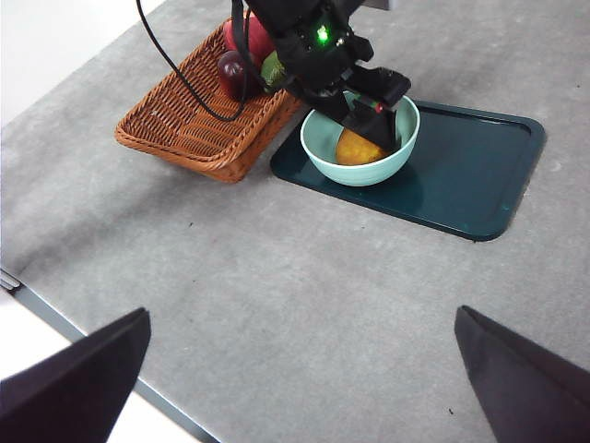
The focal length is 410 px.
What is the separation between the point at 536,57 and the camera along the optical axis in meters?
0.502

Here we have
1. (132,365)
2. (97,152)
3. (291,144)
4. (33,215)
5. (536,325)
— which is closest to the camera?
(132,365)

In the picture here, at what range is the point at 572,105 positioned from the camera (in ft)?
1.459

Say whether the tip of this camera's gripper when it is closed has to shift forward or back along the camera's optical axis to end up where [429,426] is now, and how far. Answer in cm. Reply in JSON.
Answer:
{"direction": "forward", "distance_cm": 17.5}

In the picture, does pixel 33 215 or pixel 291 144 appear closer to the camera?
pixel 291 144

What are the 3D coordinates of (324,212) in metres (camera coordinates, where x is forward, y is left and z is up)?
(0.437, -0.024, 0.008)

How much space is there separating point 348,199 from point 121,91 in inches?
18.48

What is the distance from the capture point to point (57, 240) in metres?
0.509

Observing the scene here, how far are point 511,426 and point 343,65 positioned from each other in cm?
31.3

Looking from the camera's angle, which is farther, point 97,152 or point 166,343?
point 97,152

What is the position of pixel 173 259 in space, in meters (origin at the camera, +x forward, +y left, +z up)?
(0.447, 0.138, -0.042)

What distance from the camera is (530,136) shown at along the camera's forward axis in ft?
1.401

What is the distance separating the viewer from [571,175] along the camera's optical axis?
39.4cm

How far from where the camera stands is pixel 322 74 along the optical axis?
35.4cm

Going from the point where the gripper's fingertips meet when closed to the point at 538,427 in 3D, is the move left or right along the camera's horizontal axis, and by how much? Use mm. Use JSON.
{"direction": "right", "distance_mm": 48}

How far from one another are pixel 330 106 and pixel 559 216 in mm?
228

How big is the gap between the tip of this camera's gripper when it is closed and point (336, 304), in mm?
254

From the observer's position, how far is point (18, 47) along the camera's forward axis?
0.710m

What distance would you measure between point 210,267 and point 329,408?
185 millimetres

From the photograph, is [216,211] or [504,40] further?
[504,40]

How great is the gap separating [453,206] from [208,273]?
250 millimetres

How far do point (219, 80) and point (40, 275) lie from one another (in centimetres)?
32.2

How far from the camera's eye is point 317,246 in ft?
1.353

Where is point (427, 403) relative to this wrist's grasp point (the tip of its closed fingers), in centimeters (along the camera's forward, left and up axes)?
(18.4, -9.1, -10.5)

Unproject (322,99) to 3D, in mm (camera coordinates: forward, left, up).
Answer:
(386, -18, 113)

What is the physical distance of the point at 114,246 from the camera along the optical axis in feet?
1.572

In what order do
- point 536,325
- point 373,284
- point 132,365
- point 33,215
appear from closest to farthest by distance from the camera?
1. point 132,365
2. point 536,325
3. point 373,284
4. point 33,215
